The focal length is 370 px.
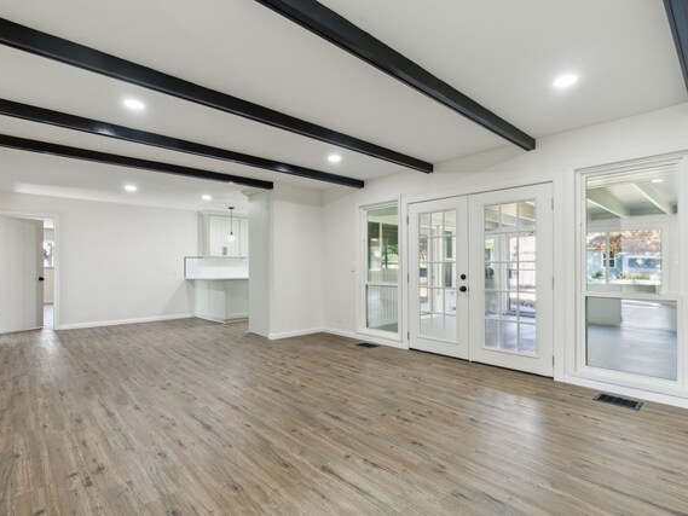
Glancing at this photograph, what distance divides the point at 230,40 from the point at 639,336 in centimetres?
434

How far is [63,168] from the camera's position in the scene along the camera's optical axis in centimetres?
500

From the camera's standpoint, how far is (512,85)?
111 inches

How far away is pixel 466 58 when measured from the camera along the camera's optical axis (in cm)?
246

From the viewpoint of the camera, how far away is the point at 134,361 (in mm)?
4773

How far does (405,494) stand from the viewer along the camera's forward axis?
6.61 ft

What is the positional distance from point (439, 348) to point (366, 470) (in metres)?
2.95

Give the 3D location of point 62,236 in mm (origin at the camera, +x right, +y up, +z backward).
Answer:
(-5451, 420, -7047)

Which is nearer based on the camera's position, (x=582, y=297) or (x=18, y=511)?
(x=18, y=511)

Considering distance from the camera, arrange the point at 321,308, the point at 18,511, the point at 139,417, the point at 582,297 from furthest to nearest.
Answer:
the point at 321,308, the point at 582,297, the point at 139,417, the point at 18,511

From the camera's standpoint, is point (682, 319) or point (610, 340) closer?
point (682, 319)

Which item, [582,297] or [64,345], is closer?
[582,297]

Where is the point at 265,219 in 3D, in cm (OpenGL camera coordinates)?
(-134, 66, -623)

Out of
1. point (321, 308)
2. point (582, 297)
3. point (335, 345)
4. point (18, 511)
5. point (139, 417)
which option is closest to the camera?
point (18, 511)

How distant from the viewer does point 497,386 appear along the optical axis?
375 cm

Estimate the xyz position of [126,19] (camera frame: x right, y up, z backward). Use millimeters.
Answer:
(-1192, 1304, -1998)

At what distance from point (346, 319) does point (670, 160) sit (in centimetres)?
454

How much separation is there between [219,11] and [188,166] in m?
3.30

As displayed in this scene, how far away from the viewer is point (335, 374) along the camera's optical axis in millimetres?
4202

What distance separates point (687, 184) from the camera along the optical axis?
124 inches

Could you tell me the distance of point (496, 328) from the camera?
442cm

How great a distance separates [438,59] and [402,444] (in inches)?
104

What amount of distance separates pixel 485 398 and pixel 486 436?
0.80m
